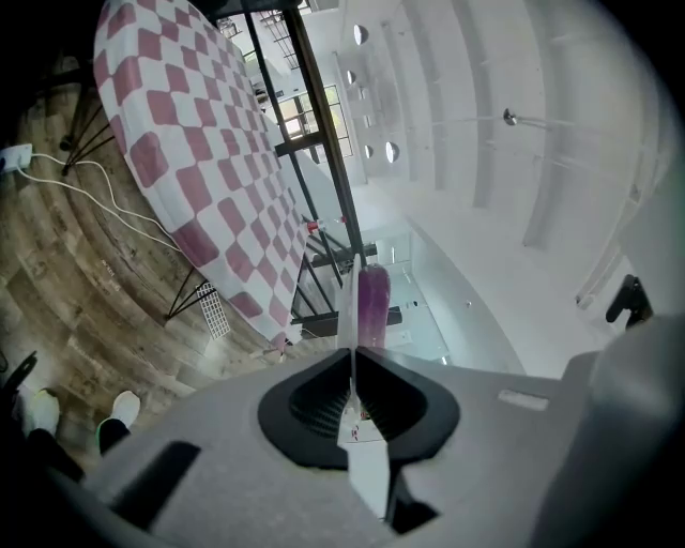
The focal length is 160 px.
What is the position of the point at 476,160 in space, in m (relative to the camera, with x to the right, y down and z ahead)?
(2.651, -2.284, 2.316)

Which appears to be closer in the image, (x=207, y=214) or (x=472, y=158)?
(x=207, y=214)

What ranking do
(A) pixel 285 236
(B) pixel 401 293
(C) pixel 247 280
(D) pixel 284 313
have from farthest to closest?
1. (B) pixel 401 293
2. (A) pixel 285 236
3. (D) pixel 284 313
4. (C) pixel 247 280

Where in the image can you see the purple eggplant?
(373, 306)

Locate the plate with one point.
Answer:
(346, 310)

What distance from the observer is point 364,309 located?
13.1 cm

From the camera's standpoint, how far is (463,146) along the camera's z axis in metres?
2.430

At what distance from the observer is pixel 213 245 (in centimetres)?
27.0

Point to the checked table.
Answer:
[193, 138]

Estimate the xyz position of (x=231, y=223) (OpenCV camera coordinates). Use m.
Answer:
(-0.273, -0.119, 0.331)

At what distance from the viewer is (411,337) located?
11.893 feet

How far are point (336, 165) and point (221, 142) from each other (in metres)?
0.585

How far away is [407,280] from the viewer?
4565 millimetres

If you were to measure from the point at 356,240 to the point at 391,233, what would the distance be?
3.225 meters

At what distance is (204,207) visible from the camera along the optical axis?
0.827 feet

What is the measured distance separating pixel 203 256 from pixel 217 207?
115mm

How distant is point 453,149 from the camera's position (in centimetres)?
272.3

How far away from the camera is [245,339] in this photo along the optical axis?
1.155 meters

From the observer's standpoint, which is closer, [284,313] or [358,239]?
[284,313]

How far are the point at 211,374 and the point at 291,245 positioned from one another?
1.015m
